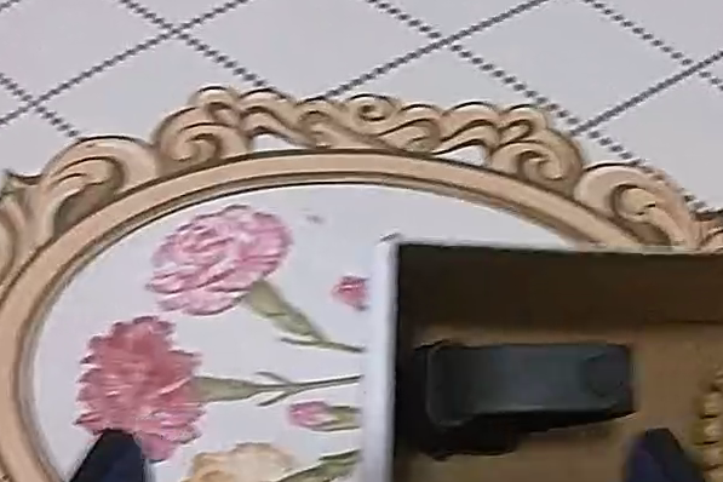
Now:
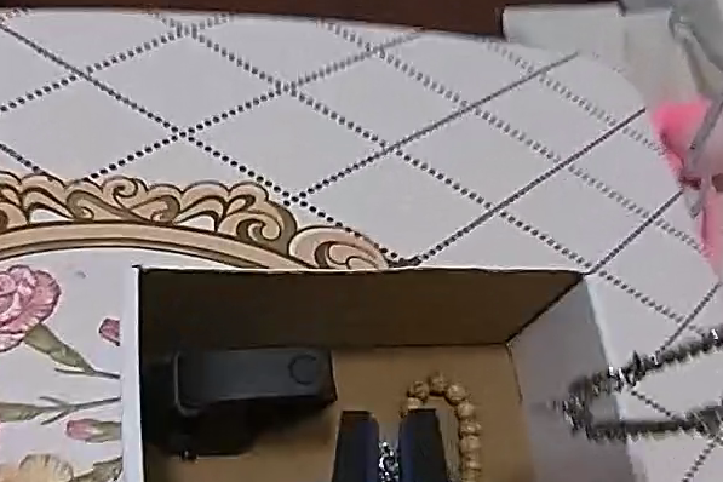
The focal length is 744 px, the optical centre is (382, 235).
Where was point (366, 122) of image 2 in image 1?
[665, 35]
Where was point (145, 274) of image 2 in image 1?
[404, 249]
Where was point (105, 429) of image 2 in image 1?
[338, 415]
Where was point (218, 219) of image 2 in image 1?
[490, 151]
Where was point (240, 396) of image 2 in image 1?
[519, 408]
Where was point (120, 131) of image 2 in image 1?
[365, 37]
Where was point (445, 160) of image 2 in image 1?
out of view
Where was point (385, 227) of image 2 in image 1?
[690, 168]
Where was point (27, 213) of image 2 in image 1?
[248, 140]
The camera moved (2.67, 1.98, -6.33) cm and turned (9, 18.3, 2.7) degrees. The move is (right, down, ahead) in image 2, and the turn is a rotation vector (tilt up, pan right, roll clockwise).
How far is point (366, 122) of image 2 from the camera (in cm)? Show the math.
In image 1: (665, 35)
Lens distortion: too large to triangulate
Depth by eye ≈ 39.1 cm
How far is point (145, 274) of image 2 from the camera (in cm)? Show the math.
In image 1: (404, 249)
Lens distortion: too large to triangulate
Depth by eye ≈ 23.8 cm
